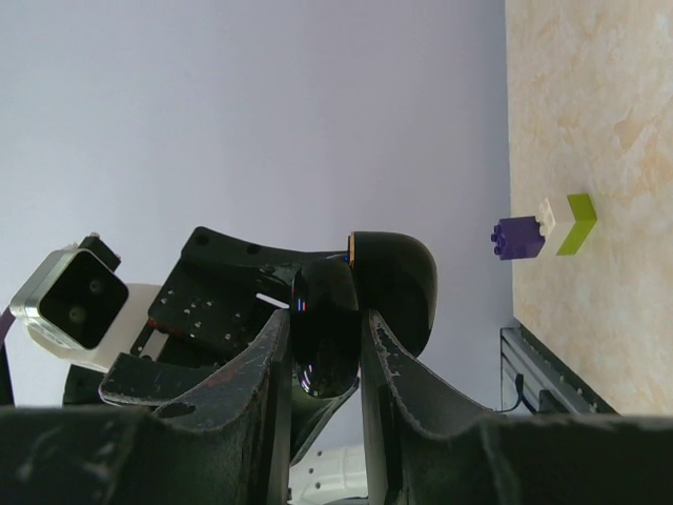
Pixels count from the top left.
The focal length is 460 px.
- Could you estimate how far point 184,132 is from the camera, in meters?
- About 0.778m from the camera.
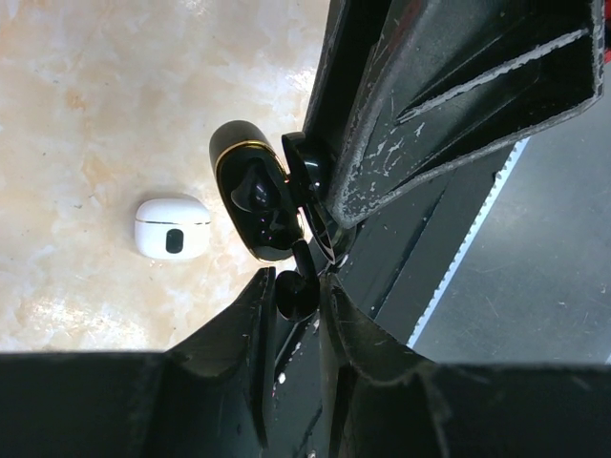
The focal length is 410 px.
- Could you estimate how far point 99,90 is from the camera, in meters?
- About 0.275m from the camera.
